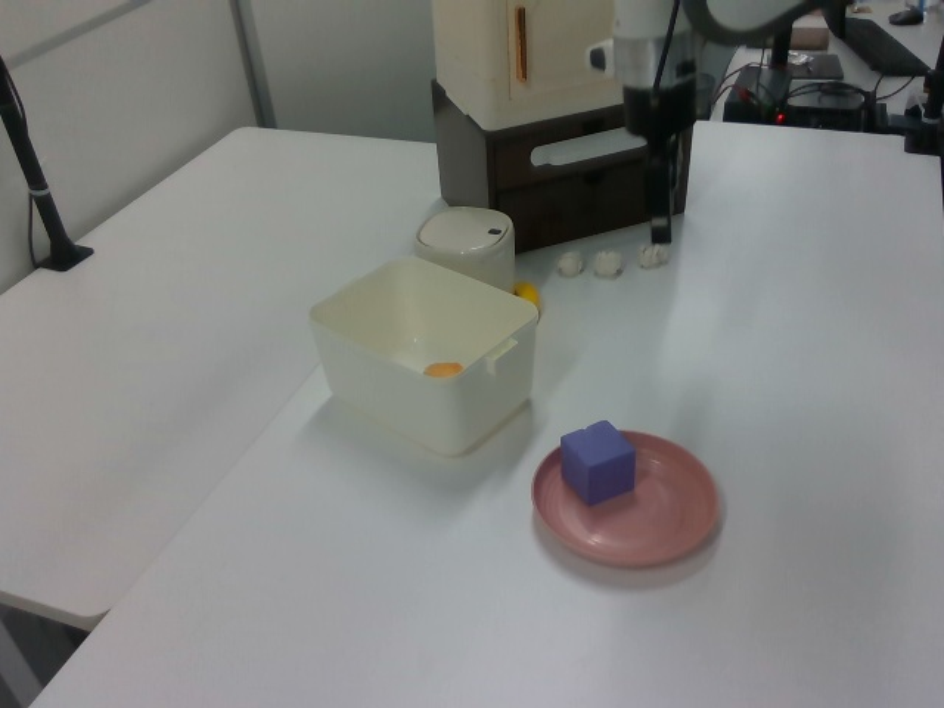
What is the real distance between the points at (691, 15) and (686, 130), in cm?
16.1
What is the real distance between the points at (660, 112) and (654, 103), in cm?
1.1
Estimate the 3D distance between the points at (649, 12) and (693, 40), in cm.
5.6
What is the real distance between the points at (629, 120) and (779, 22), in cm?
20.8
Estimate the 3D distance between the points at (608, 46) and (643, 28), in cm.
6.2
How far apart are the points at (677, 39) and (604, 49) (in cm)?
9.3
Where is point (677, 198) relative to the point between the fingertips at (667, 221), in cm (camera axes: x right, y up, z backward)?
1.8, 3.1, -2.7
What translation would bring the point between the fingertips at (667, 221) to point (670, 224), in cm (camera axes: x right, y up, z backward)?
-0.8, -1.1, 5.3
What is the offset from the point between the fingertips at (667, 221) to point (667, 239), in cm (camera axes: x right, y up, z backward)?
-1.0, -2.6, 4.8
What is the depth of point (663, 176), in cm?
91.8
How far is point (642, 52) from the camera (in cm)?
87.9
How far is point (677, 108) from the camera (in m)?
0.913
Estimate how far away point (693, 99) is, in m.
0.922
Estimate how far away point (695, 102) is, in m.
0.930
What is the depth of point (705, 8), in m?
0.764
